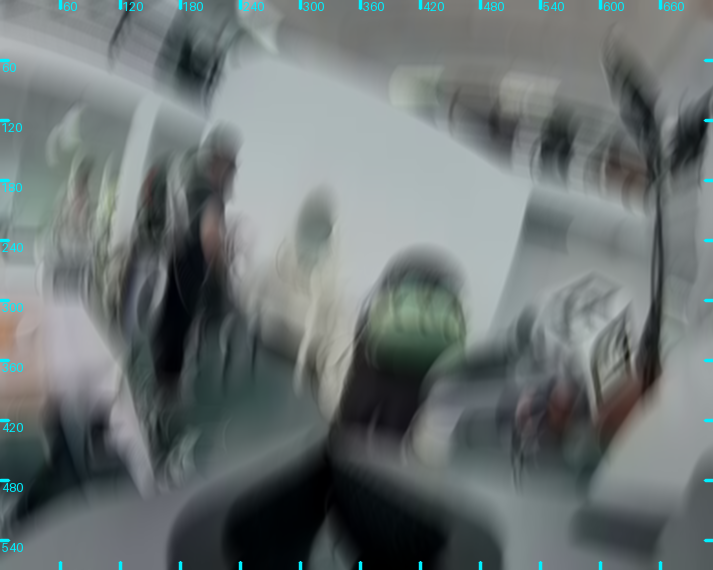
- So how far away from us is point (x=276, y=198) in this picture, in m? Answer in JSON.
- {"answer_m": 2.78}
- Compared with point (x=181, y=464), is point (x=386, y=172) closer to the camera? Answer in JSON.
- {"answer": false}
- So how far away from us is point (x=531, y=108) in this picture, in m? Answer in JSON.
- {"answer_m": 2.97}
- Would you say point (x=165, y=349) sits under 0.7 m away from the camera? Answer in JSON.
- {"answer": false}
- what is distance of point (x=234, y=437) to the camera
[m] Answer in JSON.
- {"answer_m": 1.29}
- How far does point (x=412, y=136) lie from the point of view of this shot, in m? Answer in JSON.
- {"answer_m": 2.21}
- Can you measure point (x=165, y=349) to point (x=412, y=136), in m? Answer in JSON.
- {"answer_m": 2.44}
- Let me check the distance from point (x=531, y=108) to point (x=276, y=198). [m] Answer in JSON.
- {"answer_m": 3.35}
